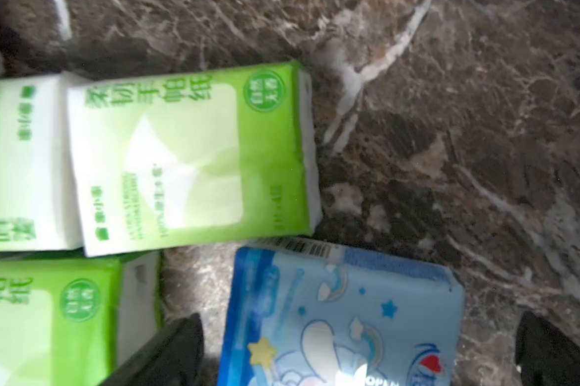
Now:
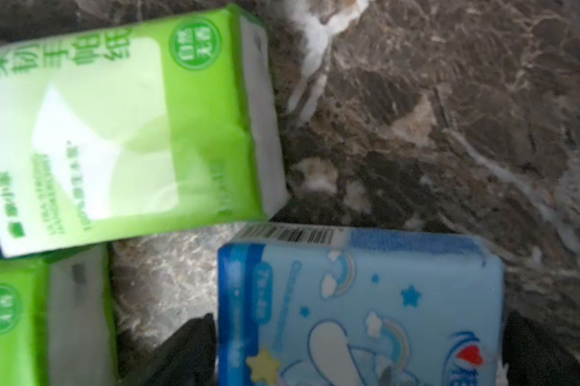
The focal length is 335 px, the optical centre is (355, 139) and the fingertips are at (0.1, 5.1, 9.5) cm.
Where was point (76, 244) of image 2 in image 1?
[150, 248]
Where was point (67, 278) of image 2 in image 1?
[132, 277]
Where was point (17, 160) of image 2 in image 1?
[109, 177]
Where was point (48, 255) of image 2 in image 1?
[123, 256]
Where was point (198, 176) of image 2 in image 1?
[259, 197]
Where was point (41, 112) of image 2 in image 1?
[133, 138]
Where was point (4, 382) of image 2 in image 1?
[81, 363]
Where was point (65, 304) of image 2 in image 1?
[130, 299]
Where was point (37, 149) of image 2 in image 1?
[128, 168]
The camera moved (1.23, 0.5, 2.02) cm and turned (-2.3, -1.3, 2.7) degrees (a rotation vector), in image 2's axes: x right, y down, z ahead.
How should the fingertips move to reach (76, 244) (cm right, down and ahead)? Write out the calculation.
Match in image 1: (150, 248)
Lens distortion: small
Corrected for the turn = (150, 248) rotated by (2.3, 1.3, -2.7) degrees = (168, 241)
Shift in x = 168 - 76 = 92 px
Pixels from centre = 168 - 355 = -187 px
Depth = (focal length * move right - pixels from centre * move ahead) / shift = (335 * 1.23 - (-187) * 2.02) / 92 = (412.05 - (-377.74)) / 92 = 789.79 / 92 = 8.6 cm
Right of the camera ~ -7.2 cm
Down from the camera ~ 2.5 cm
Offset = (right, down, depth) - fingertips = (-7.2, 2.5, 8.6) - (0.1, 5.1, 9.5) = (-7.3, -2.6, -0.9) cm
Between the fingers? no
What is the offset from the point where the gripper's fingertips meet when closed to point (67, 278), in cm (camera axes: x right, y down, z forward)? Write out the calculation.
Match in image 1: (132, 277)
Lens distortion: small
Corrected for the turn = (132, 277) rotated by (2.3, 1.3, -2.7) degrees = (152, 269)
Shift in x = 152 - 67 = 85 px
Pixels from centre = 152 - 355 = -203 px
Depth = (focal length * move right - pixels from centre * move ahead) / shift = (335 * 1.23 - (-203) * 2.02) / 85 = (412.05 - (-410.06)) / 85 = 822.11 / 85 = 9.7 cm
Right of the camera ~ -8.4 cm
Down from the camera ~ 3.8 cm
Offset = (right, down, depth) - fingertips = (-8.4, 3.8, 9.7) - (0.1, 5.1, 9.5) = (-8.5, -1.3, 0.2) cm
Between the fingers? no
